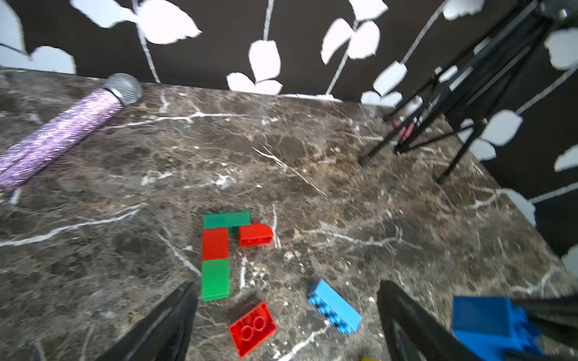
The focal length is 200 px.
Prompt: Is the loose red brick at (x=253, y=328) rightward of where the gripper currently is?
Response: no

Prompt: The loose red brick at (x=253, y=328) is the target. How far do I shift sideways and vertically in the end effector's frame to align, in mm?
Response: 35 mm left, 169 mm down

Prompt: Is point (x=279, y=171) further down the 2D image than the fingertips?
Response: no

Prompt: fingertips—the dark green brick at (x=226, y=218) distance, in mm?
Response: around 207 mm

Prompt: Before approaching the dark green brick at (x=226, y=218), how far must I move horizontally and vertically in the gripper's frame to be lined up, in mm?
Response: 81 mm left, 92 mm down

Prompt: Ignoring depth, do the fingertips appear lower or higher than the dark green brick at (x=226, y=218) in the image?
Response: lower

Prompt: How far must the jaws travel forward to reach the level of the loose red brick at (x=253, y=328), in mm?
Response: around 73 mm

